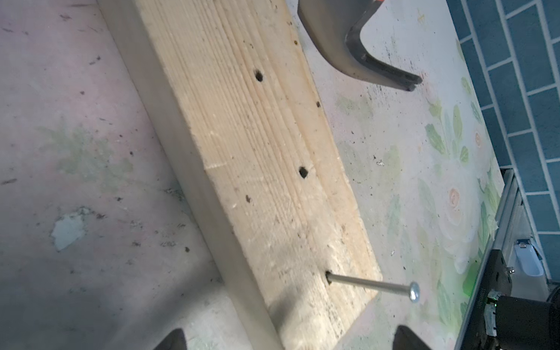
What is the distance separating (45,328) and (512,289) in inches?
22.28

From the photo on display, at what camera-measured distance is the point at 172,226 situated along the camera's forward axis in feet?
0.42

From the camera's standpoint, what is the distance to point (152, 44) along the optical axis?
0.10 metres

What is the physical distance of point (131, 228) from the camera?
4.64 inches

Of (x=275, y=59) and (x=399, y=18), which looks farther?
(x=399, y=18)

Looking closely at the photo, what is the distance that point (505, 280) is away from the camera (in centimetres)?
36.1

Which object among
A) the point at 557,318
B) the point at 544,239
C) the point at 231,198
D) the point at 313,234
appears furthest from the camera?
the point at 544,239

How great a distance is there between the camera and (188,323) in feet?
0.41

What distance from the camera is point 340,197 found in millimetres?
143

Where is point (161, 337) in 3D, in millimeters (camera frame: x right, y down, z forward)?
(-55, 71, 117)

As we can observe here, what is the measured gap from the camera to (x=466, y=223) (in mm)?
335

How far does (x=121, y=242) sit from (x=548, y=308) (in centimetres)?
42.9

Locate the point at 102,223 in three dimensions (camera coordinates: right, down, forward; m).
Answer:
(-0.077, 0.020, 0.113)

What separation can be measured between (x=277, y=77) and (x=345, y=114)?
0.11 m

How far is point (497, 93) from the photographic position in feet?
1.49

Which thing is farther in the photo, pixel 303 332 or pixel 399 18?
pixel 399 18

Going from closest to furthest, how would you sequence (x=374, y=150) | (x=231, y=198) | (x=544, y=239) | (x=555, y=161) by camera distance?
(x=231, y=198), (x=374, y=150), (x=555, y=161), (x=544, y=239)

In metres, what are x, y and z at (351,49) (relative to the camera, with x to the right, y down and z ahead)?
(0.039, -0.063, 0.138)

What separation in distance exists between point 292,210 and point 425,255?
0.21 meters

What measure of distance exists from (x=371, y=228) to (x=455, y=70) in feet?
1.06

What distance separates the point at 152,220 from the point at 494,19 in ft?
1.87

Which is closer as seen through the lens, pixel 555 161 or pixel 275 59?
pixel 275 59

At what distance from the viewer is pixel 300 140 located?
13.2 cm
